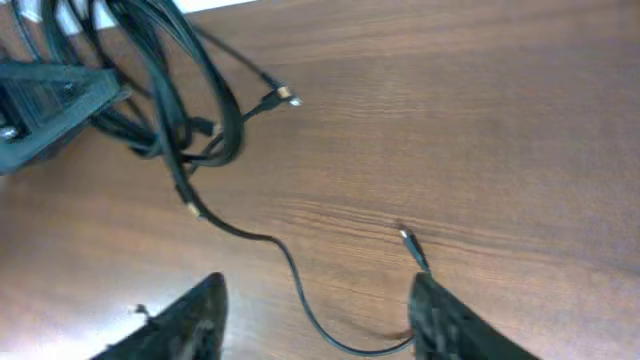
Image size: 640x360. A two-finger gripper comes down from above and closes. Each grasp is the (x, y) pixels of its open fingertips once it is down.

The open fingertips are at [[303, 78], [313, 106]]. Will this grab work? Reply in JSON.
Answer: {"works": false, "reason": "misses"}

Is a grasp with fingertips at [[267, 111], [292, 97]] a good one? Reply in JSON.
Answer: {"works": false, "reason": "too_narrow"}

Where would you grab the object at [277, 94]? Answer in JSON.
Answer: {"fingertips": [[287, 85], [296, 113]]}

